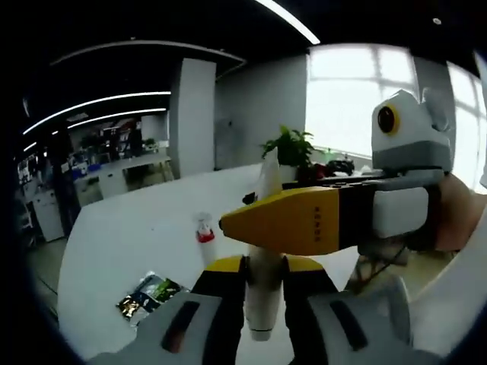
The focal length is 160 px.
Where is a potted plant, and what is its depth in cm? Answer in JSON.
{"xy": [294, 150], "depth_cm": 96.4}
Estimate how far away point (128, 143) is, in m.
2.848
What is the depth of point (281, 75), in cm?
220.7
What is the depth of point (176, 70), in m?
2.023
